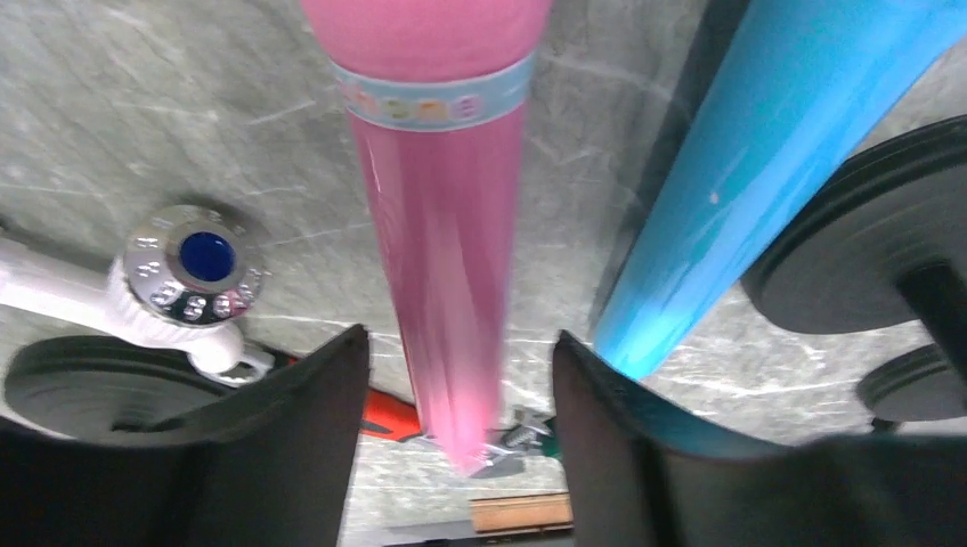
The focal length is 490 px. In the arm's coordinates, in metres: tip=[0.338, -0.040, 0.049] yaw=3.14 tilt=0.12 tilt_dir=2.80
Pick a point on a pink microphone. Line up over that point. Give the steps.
Pink microphone: pixel (435, 105)
Where the gripper would land: (461, 331)
Offset right in the picture ~ -0.002 m
Offset up in the picture ~ 0.073 m
Picture right, in the arm's axes = (cos(yaw), sin(yaw)) = (cos(3.14), sin(3.14)) = (-1.000, 0.002)
Picture up, in the arm's axes = (-sin(yaw), cos(yaw)) = (-0.002, -1.000)
Move = offset right * picture right + offset up * picture up = -0.002 * (-1.000, 0.002) + 0.073 * (-0.002, -1.000) = (0.002, -0.073) m
New position = tip + move = (0.338, -0.040) + (0.002, -0.073) = (0.340, -0.113) m
Distance to move = sqrt(0.002**2 + (-0.073)**2) = 0.073 m
Lined up to begin with (within 0.02 m)? 0.073 >= 0.02, so no
